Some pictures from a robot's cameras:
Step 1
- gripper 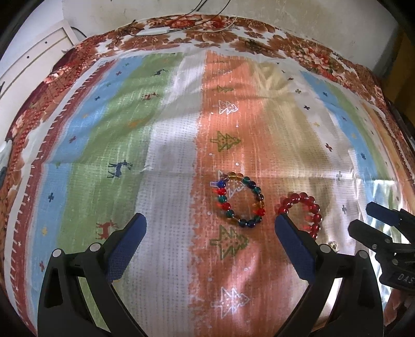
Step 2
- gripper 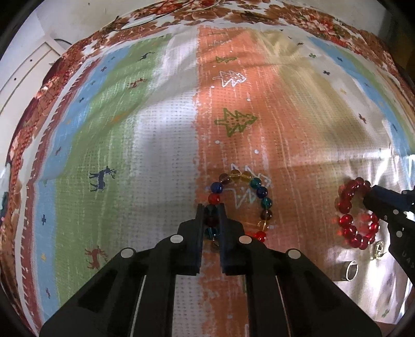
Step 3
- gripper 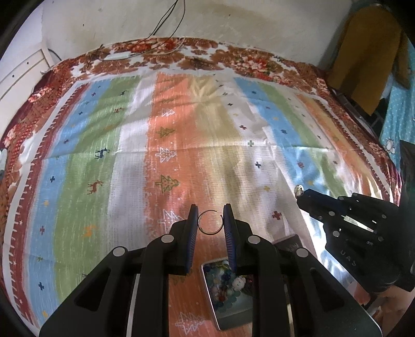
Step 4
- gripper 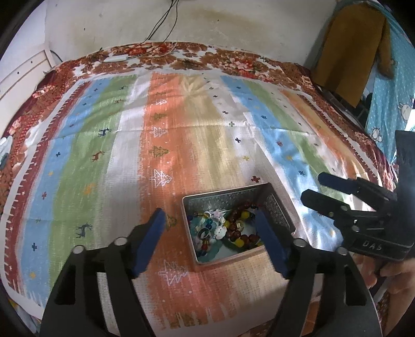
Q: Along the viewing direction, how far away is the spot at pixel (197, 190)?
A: 28.5 centimetres
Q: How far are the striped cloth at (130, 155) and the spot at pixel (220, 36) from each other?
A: 101.0 centimetres
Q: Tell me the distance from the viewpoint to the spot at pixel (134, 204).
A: 23.9 centimetres
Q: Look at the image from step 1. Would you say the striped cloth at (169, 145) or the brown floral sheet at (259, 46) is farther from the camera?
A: The brown floral sheet
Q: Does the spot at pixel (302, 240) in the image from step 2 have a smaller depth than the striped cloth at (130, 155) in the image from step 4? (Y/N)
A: Y
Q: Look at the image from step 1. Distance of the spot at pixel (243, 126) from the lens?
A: 23.9 centimetres
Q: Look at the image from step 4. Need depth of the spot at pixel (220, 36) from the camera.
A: 77.3 centimetres
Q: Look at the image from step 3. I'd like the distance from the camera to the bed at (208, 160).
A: 31.9 centimetres
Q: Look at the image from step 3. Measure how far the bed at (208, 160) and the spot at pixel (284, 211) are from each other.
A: 18.5 centimetres
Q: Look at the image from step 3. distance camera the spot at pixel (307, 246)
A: 23.4 centimetres
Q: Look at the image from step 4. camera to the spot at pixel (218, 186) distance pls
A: 29.9 centimetres
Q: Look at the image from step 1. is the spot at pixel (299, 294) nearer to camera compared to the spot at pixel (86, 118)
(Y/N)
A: Y
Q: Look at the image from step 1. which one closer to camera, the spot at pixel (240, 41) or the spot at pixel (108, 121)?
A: The spot at pixel (108, 121)
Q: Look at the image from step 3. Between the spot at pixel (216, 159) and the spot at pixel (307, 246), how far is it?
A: 25.6 centimetres
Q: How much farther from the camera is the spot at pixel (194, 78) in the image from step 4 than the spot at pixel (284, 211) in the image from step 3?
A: 30.2 centimetres
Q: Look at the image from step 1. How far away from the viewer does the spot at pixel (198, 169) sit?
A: 19.8 centimetres
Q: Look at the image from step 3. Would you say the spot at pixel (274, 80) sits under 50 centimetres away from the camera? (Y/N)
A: N
